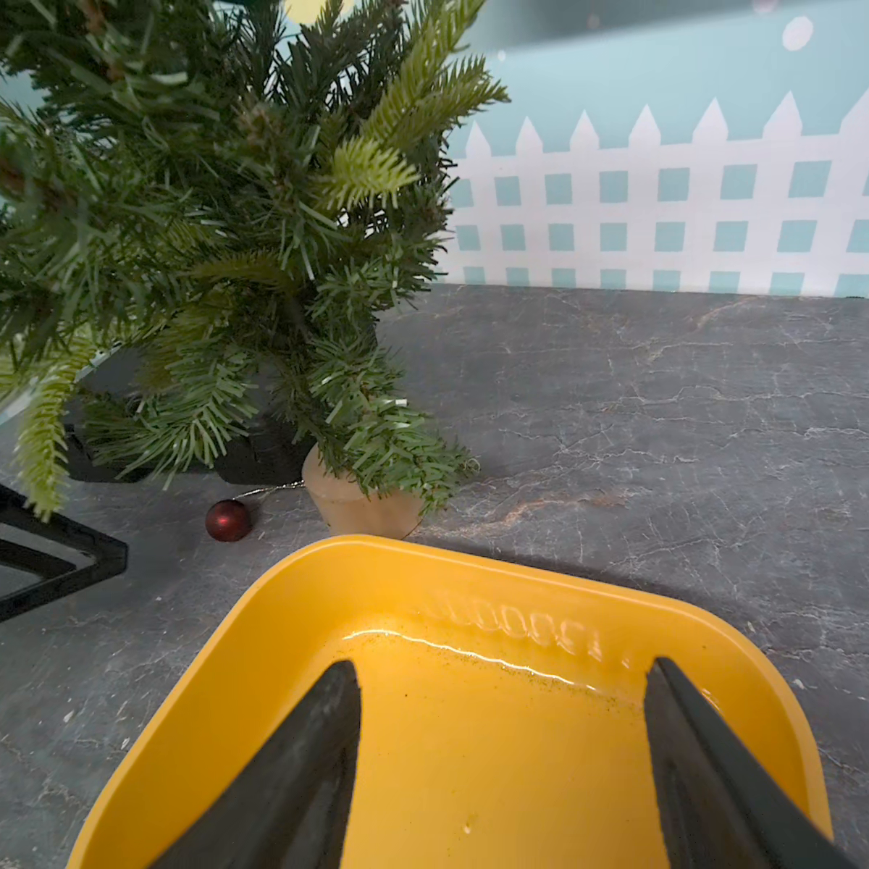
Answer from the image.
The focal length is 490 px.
Input: Within the frame, could more equal-width items be lined up side by side to the right of the tiny dark red bauble near 229,517 than to its left?
Output: Yes
Input: From which side should air be blown at the tiny dark red bauble near 229,517 to move it toward the photo's middle, left or right?
Output: Left
